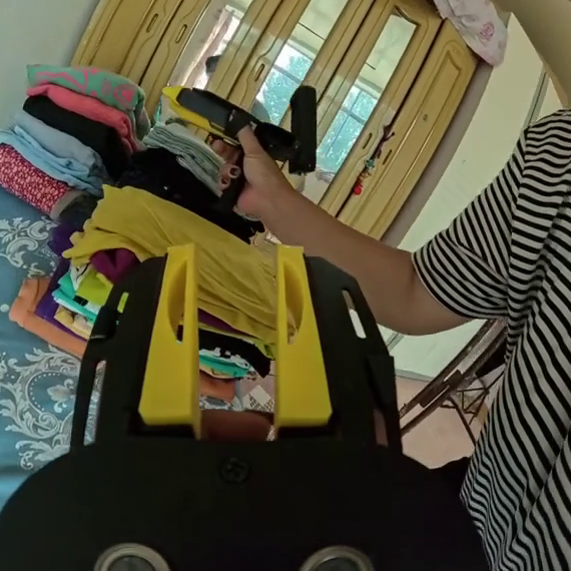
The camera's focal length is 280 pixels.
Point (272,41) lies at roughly 1093 millimeters from the camera.
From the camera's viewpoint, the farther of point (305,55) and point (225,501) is point (305,55).
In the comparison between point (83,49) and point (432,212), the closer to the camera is point (83,49).
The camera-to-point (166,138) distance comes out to 748 millimeters.
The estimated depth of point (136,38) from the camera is 884 millimeters.
